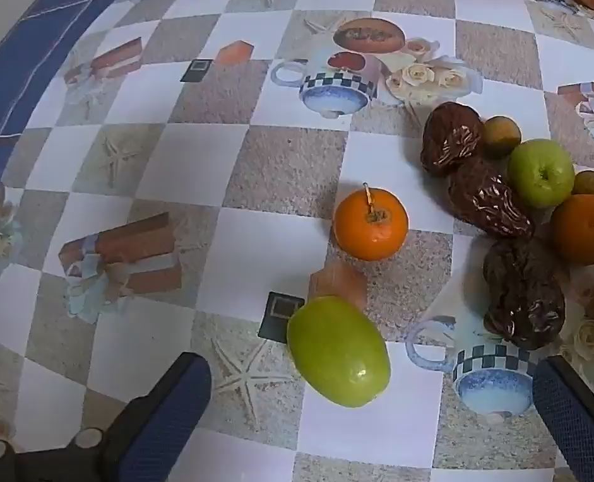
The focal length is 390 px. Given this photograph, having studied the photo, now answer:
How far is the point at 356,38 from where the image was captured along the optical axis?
0.858 feet

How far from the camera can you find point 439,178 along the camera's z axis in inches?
8.26

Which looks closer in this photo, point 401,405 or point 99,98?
point 401,405

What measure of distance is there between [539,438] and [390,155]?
0.590 feet

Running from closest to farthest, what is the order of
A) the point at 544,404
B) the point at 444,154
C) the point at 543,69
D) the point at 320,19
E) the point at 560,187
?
1. the point at 544,404
2. the point at 560,187
3. the point at 444,154
4. the point at 543,69
5. the point at 320,19

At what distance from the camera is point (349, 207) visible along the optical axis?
0.596 feet

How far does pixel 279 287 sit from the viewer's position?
20.3cm

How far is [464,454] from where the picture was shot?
15.4 cm

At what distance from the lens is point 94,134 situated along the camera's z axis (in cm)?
27.5

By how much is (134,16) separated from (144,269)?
0.285 meters

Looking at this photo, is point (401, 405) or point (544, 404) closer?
point (544, 404)

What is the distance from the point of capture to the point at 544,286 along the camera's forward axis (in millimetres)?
150

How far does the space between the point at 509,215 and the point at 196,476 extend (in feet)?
0.696

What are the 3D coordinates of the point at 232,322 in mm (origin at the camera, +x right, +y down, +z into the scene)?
(-35, 42, 200)

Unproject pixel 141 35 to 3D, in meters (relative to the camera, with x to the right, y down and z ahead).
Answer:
(-0.157, -0.192, 0.313)

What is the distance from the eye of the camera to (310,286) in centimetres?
20.0

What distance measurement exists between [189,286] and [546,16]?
352 mm
